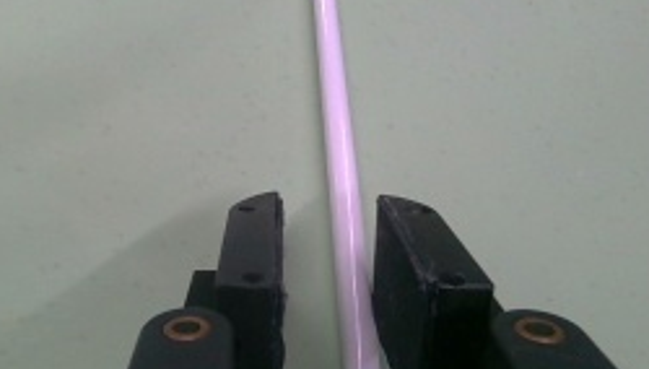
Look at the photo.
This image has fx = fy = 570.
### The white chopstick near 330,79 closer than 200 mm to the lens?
yes

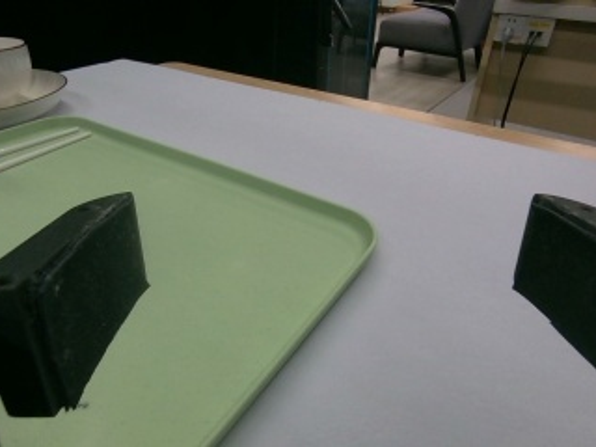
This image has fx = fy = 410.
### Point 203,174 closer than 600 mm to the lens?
yes

